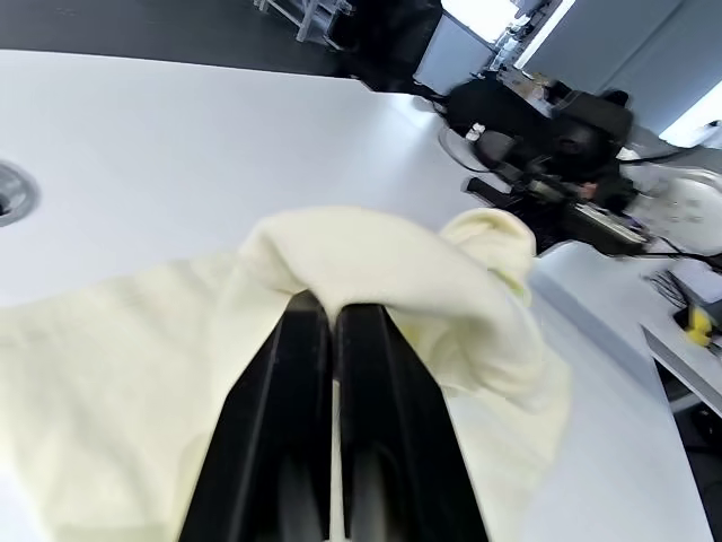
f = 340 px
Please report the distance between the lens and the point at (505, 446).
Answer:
25.1 centimetres.
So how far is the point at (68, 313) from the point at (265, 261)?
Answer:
14.9 centimetres.
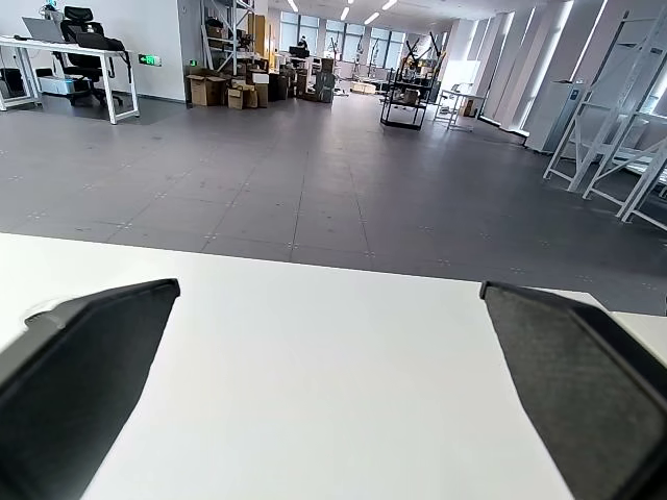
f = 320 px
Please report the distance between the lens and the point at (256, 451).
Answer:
25.4 centimetres.
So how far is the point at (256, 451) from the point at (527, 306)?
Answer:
24.9 centimetres.
